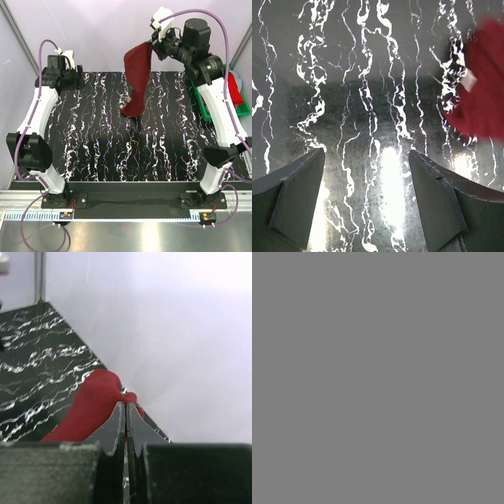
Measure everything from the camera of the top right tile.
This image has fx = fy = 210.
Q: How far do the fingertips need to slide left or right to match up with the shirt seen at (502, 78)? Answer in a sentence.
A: The left-right offset of the shirt seen at (502, 78) with respect to the end effector is 0.259 m right.
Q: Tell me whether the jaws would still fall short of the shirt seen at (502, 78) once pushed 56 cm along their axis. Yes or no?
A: No
